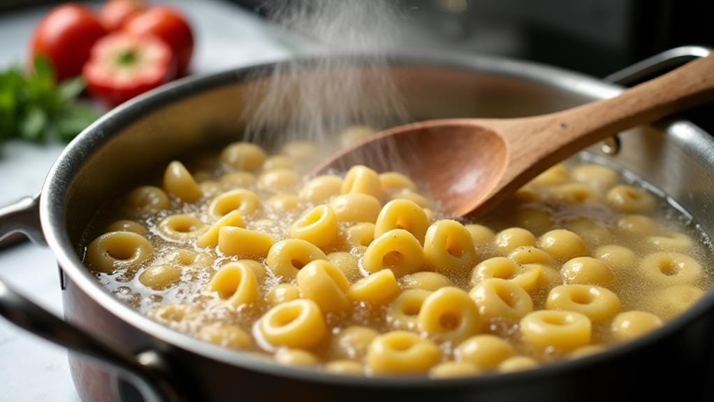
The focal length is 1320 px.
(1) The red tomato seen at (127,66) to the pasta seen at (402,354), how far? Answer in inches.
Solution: 16.6
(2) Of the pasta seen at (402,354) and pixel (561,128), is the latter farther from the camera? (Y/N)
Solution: Y.
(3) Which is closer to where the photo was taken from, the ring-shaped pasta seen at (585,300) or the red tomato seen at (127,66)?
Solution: ring-shaped pasta
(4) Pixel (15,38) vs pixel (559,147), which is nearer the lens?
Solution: pixel (559,147)
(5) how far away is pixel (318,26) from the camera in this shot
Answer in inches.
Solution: 28.2
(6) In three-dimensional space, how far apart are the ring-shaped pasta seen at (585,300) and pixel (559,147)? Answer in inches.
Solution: 3.7
